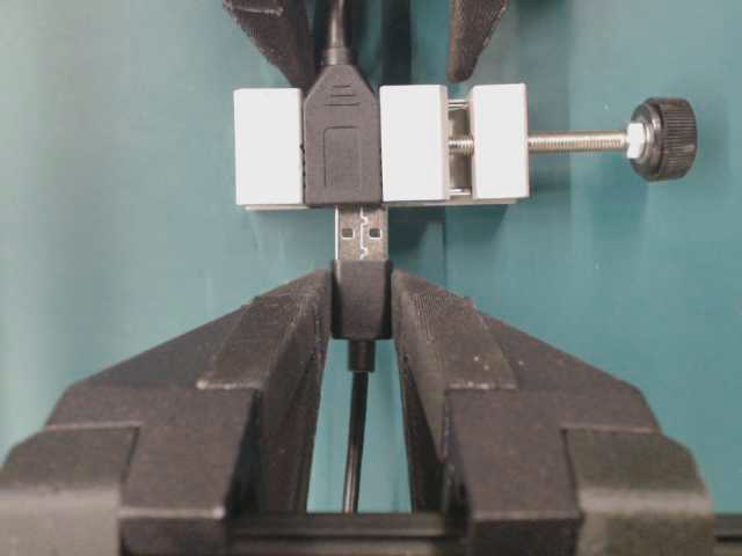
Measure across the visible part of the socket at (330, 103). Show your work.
True size ≈ 1.3 cm
Edges: (304, 103), (376, 103)
Apparent size = 376 - 304 = 72 px
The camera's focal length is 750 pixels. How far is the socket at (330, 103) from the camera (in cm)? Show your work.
Depth = focal length * true size / apparent size = 750 * 1.3 / 72 = 13.5 cm
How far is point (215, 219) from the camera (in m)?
0.17
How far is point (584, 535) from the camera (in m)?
0.07
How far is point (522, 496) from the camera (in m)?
0.07
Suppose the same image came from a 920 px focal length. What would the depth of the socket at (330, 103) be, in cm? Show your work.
Depth = focal length * true size / apparent size = 920 * 1.3 / 72 = 16.6 cm
